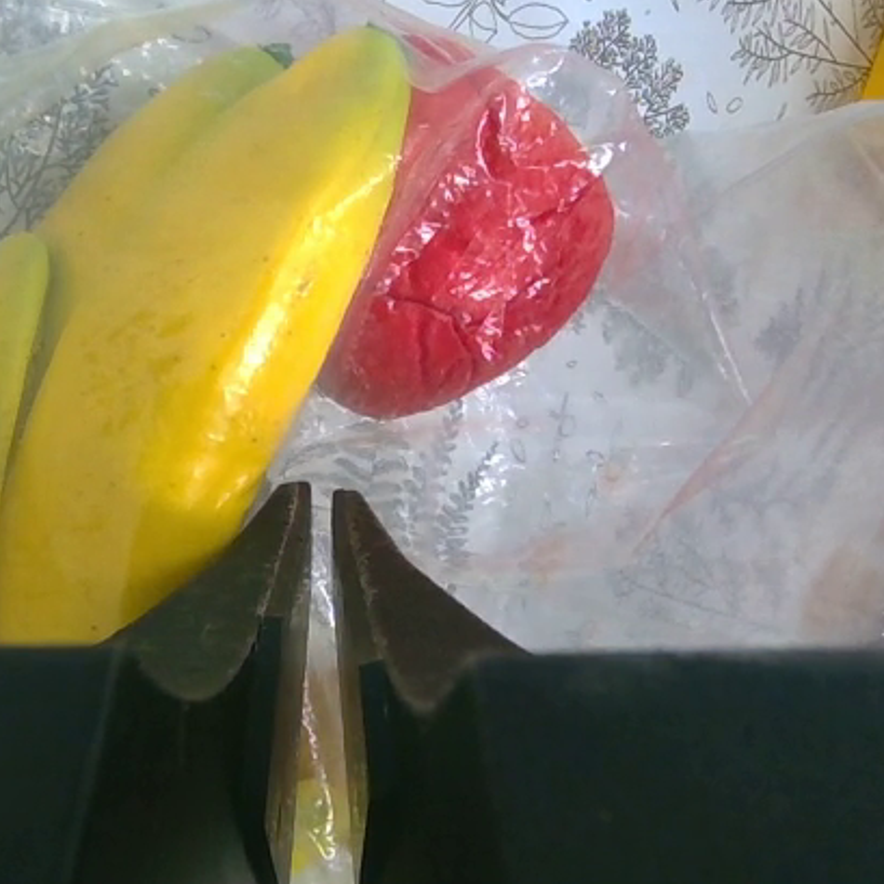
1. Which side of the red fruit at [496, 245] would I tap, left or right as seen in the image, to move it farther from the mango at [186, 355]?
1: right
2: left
2: left
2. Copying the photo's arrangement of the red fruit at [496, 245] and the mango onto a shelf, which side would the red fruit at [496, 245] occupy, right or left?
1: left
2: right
2: right
